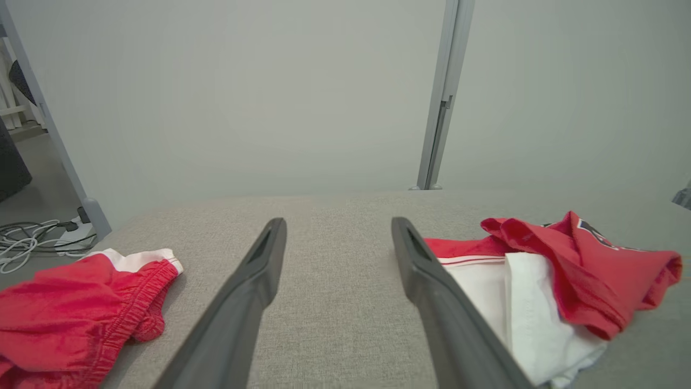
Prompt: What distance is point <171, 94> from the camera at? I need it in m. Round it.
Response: 0.62

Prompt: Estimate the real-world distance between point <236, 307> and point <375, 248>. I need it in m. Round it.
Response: 0.27

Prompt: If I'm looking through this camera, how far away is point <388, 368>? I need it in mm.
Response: 206

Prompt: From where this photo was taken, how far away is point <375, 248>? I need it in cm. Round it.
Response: 33

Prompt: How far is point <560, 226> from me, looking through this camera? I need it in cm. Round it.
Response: 30

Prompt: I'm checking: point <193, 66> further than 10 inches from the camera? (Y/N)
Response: Y

